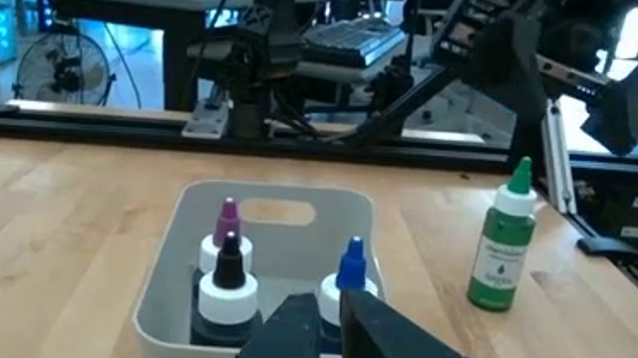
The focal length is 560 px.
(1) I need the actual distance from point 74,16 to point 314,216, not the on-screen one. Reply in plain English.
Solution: I'd say 100.6 cm.
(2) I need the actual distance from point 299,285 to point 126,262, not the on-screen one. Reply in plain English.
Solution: I'd say 14.7 cm.
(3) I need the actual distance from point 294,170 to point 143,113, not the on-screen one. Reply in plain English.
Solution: I'd say 26.4 cm.
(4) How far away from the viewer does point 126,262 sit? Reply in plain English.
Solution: About 45.2 cm.
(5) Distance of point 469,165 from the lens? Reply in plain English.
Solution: It's about 75.6 cm away.
